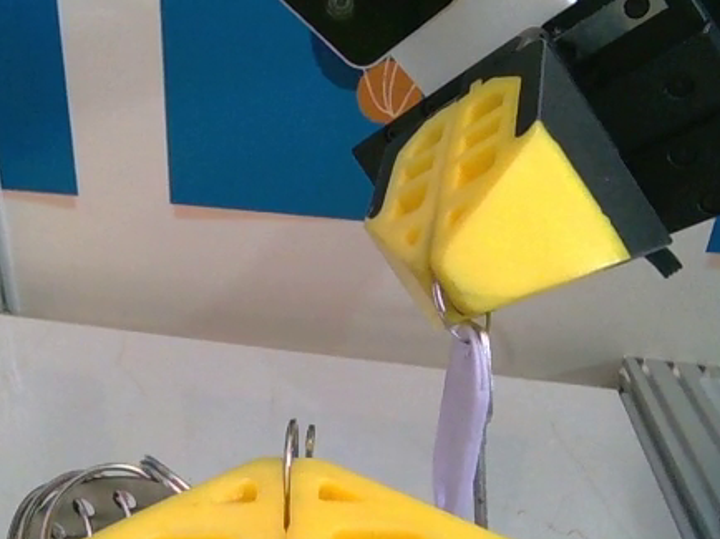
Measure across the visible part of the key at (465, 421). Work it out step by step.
Actual size: about 1.1 cm
Edge pixels: (439, 420), (489, 423)
Apparent size = sqrt((489 - 439)^2 + (423 - 420)^2) = 50 px
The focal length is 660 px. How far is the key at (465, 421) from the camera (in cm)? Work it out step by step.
Depth = focal length * actual size / apparent size = 660 * 1.1 / 50 = 14.5 cm
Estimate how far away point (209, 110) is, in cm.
66.9
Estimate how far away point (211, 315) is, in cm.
76.3
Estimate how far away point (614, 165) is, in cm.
15.1
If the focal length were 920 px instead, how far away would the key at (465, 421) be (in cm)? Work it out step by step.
Depth = focal length * actual size / apparent size = 920 * 1.1 / 50 = 20.2 cm
